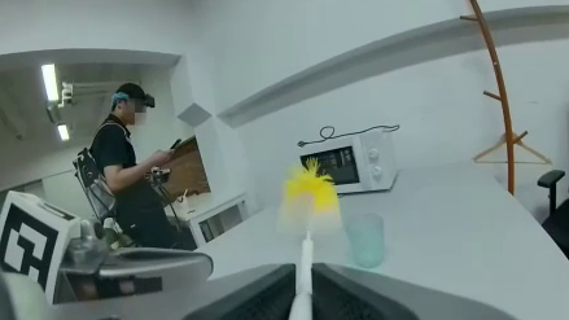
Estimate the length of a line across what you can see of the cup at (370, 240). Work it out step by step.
Physical span ≈ 7.1 cm
Edges: (349, 243), (384, 239)
Span in pixels = √((384 - 349)² + (243 - 239)²) = 35 px
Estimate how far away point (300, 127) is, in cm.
143.7
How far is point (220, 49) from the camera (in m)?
1.49
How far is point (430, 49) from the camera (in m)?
0.90
